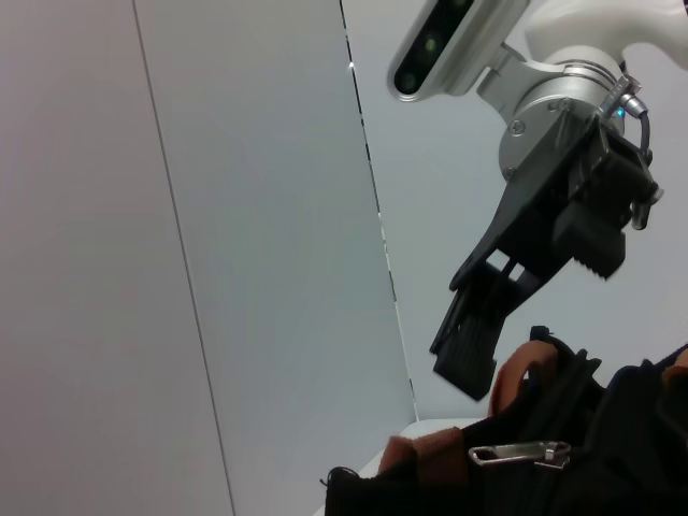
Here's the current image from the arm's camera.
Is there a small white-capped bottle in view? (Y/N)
N
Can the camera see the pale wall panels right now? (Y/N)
Y
